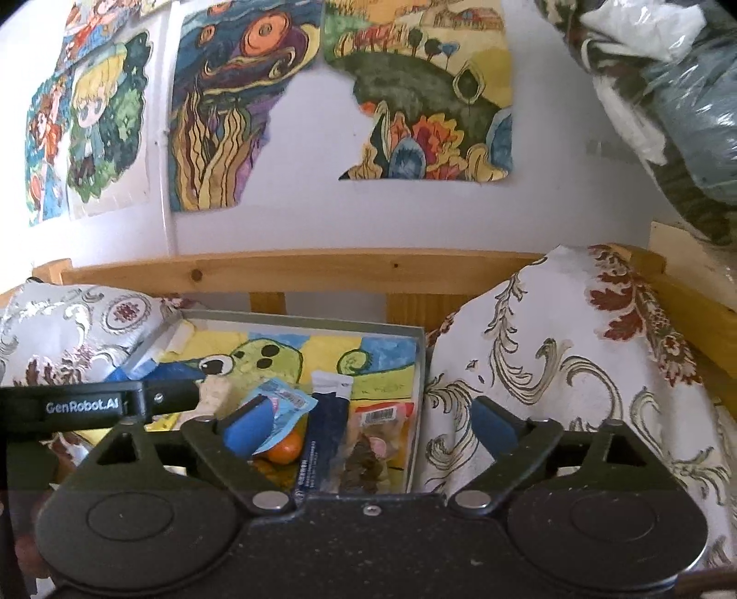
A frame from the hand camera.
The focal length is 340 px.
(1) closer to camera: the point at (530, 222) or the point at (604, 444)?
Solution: The point at (604, 444)
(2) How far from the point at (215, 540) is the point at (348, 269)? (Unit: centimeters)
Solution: 39.6cm
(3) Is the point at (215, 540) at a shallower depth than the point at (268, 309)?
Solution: Yes
